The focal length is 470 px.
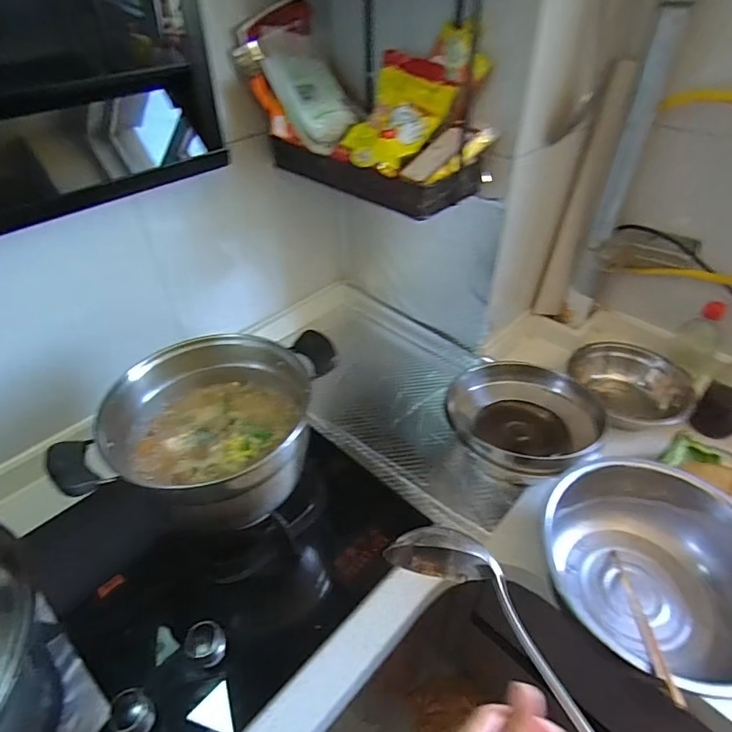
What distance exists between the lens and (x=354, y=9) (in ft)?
2.65

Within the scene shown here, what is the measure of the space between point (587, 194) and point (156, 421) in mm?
904

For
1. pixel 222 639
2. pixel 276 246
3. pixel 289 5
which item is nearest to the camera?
pixel 222 639

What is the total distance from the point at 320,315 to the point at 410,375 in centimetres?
30.1

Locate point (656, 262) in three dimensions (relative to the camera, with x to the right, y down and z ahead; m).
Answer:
(0.593, -0.211, 0.969)

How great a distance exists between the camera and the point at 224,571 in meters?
0.72

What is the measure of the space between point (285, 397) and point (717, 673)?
2.267ft

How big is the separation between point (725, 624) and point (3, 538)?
0.92 metres

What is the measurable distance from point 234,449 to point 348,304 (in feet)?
2.12

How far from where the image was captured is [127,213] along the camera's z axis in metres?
0.79

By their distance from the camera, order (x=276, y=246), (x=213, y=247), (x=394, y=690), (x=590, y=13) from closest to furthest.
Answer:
(x=590, y=13)
(x=213, y=247)
(x=276, y=246)
(x=394, y=690)

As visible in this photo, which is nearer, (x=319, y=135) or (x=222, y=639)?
(x=222, y=639)

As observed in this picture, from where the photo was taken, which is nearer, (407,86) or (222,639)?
(222,639)

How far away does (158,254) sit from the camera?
0.86m

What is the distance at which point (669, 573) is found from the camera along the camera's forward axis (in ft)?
2.26

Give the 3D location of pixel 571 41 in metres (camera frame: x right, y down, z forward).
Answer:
(0.308, -0.487, 0.711)

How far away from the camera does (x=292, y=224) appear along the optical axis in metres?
1.09

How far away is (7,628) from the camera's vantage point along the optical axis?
0.47 meters

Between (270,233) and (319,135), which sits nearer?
(319,135)

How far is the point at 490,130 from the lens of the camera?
72.6 centimetres

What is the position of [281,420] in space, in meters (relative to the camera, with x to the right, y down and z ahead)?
(-0.127, 0.082, 0.718)

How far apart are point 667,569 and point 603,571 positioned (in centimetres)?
8.9

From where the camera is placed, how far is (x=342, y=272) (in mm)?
1224
